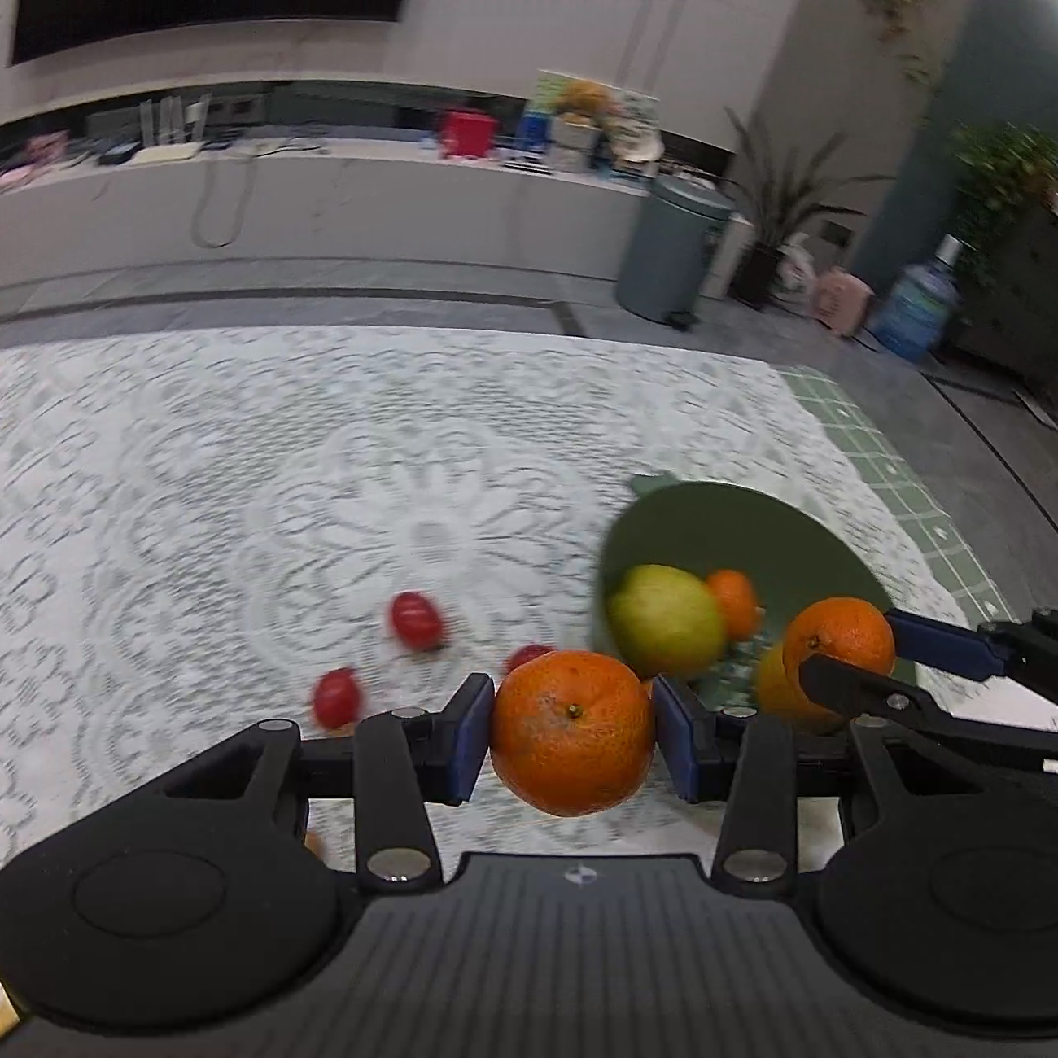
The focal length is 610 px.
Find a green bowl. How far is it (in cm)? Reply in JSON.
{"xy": [700, 526], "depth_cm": 36.9}
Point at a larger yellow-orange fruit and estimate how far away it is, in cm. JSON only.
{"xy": [574, 714], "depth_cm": 13.3}
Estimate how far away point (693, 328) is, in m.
1.735
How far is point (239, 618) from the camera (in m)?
0.303
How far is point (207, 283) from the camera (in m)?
1.260
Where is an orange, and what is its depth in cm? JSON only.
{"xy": [732, 589], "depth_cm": 36.1}
